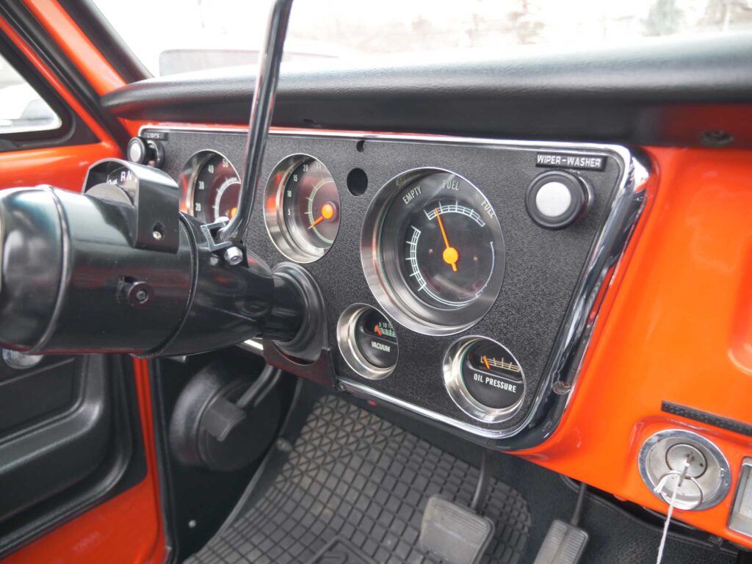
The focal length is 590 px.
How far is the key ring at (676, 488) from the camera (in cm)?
34.5
